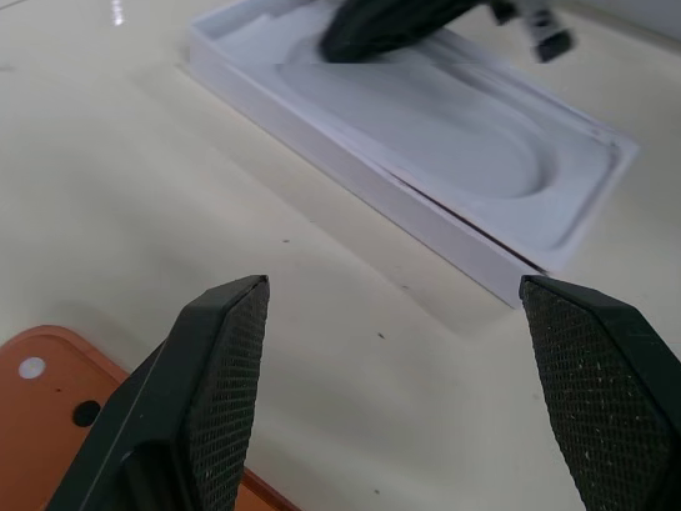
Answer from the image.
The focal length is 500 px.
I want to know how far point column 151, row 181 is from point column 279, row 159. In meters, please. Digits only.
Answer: 0.048
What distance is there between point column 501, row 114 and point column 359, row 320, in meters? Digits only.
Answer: 0.123
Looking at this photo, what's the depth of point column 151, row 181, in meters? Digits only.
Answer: 0.179
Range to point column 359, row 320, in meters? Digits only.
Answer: 0.160
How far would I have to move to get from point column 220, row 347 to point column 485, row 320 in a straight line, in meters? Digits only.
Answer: 0.116
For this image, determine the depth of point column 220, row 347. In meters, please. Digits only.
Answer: 0.072
